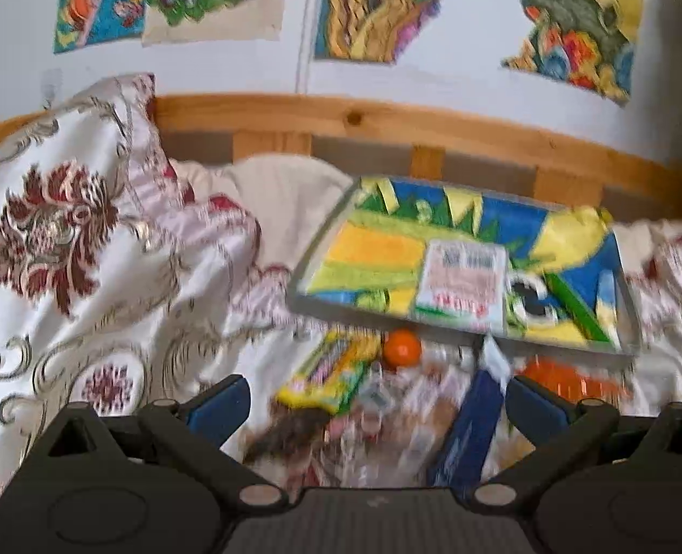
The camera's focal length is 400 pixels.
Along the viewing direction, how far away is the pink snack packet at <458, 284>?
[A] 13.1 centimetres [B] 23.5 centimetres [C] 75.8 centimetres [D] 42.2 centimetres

D

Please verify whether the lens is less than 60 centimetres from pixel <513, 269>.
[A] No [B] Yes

B

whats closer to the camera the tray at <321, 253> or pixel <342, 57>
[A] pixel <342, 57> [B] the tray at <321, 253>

B

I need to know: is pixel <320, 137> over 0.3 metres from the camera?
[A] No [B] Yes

B

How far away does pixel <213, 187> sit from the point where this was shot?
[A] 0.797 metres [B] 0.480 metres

B

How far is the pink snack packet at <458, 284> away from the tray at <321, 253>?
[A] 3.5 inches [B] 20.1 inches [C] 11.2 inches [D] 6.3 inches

D

